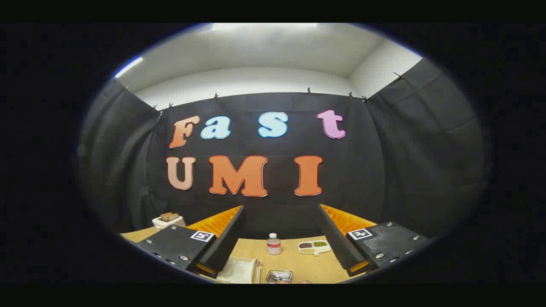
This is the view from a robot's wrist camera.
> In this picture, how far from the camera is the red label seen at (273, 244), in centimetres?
About 56.7 centimetres.
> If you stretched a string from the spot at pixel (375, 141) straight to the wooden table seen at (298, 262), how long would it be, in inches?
About 43.6 inches.
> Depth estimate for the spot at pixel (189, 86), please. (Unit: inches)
About 49.3 inches.
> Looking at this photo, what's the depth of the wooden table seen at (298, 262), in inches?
About 19.2 inches.
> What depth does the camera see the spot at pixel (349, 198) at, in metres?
About 0.843 metres.
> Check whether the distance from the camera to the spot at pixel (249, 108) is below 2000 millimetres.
Yes.
